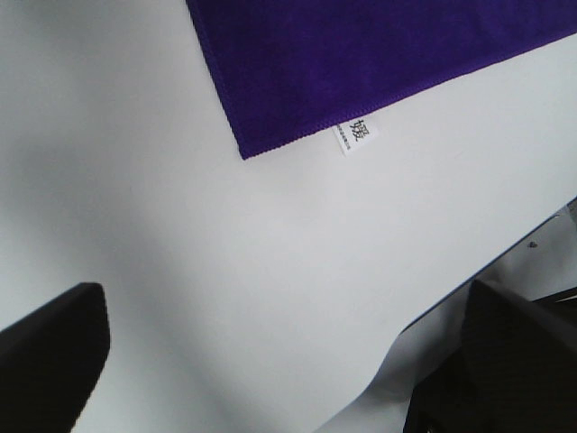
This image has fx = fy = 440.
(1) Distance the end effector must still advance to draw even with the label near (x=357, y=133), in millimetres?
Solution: roughly 155 mm
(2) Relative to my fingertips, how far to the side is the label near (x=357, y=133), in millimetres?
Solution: 44 mm to the right
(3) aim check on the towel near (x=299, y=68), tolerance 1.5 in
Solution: no
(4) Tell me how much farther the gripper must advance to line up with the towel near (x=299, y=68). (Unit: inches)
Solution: roughly 5.7 in
